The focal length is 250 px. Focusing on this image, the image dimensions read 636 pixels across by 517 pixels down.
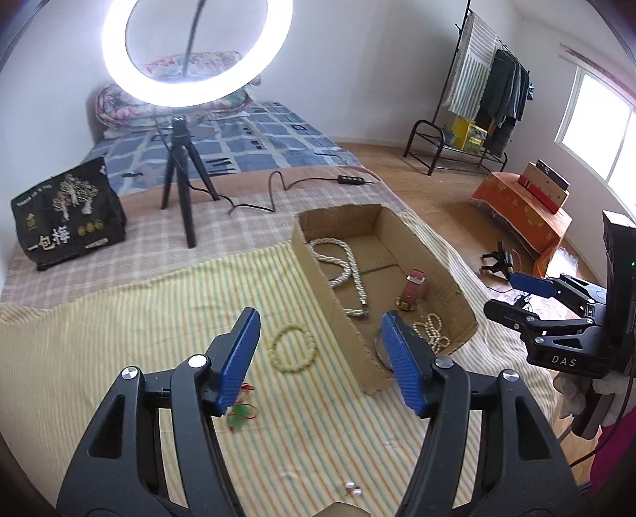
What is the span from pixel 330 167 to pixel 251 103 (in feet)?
2.032

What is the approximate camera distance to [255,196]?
46.9 cm

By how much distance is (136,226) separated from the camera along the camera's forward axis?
1.157ft

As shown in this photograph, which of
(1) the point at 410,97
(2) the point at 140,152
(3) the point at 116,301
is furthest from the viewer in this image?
(1) the point at 410,97

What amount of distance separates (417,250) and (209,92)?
0.384m

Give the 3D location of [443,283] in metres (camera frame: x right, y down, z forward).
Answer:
(0.179, 0.045, 0.320)

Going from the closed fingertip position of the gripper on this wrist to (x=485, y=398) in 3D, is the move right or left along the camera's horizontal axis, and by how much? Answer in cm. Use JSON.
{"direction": "right", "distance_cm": 5.5}

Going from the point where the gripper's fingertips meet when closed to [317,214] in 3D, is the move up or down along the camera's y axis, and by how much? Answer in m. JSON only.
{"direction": "up", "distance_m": 0.091}

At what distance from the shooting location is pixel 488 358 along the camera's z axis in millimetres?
286

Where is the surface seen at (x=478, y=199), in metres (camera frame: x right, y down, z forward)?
(1.103, -0.362, 1.412)

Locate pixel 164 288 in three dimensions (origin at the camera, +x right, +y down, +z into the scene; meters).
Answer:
(-0.210, 0.049, 0.283)

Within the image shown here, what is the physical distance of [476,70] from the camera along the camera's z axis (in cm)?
124.8

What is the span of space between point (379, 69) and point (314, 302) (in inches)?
74.13

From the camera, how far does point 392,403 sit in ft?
0.763

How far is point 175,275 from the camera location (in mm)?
299

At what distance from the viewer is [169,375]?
65 mm

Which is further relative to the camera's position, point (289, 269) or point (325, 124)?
point (325, 124)

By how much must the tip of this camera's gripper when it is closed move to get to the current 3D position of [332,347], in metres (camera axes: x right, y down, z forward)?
(0.015, 0.078, 0.143)

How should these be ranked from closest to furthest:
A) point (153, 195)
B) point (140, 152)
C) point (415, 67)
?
1. point (153, 195)
2. point (140, 152)
3. point (415, 67)

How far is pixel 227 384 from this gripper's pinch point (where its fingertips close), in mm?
71

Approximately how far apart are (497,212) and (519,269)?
0.451 m

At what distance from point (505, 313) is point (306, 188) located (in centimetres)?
45.8

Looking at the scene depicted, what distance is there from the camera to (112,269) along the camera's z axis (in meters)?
0.278

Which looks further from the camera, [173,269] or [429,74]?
[429,74]

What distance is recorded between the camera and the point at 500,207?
128.4cm

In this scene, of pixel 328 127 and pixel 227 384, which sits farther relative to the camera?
pixel 328 127

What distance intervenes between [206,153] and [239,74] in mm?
448
